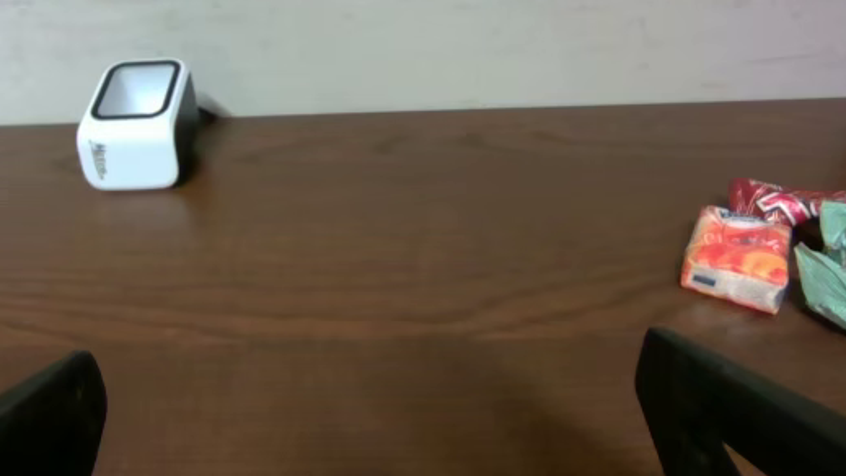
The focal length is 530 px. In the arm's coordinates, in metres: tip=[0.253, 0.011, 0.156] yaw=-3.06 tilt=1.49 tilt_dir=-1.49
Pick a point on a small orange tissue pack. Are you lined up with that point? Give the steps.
Small orange tissue pack: pixel (737, 255)
Spot straight below the gripper: below the image
Offset right in the image: about 0.235 m
Offset up in the image: about 0.207 m
Image right, in the arm's axes = (cos(yaw), sin(yaw)) = (cos(-3.06), sin(-3.06)) = (-0.997, -0.082)
Image up, in the arm's axes = (-sin(yaw), cos(yaw)) = (0.082, -0.997)
Move = offset right * image right + offset up * image up = 0.235 * (-0.997, -0.082) + 0.207 * (0.082, -0.997) = (-0.217, -0.226) m
Target = tip + move = (0.253, 0.011) + (-0.217, -0.226) = (0.036, -0.215) m
Length of the move = sqrt((-0.217)^2 + (-0.226)^2) = 0.313 m
Lined up (within 0.02 m)? 0.313 >= 0.02, so no
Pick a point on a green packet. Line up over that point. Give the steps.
Green packet: pixel (841, 273)
Spot straight below the gripper: below the image
Offset right in the image: about 0.266 m
Offset up in the image: about 0.170 m
Image right, in the arm's axes = (cos(yaw), sin(yaw)) = (cos(-3.06), sin(-3.06)) = (-0.997, -0.082)
Image up, in the arm's axes = (-sin(yaw), cos(yaw)) = (0.082, -0.997)
Move = offset right * image right + offset up * image up = 0.266 * (-0.997, -0.082) + 0.170 * (0.082, -0.997) = (-0.251, -0.191) m
Target = tip + move = (0.253, 0.011) + (-0.251, -0.191) = (0.002, -0.180) m
Length of the move = sqrt((-0.251)^2 + (-0.191)^2) = 0.315 m
Lined up to begin with (within 0.02 m)? 0.315 >= 0.02, so no
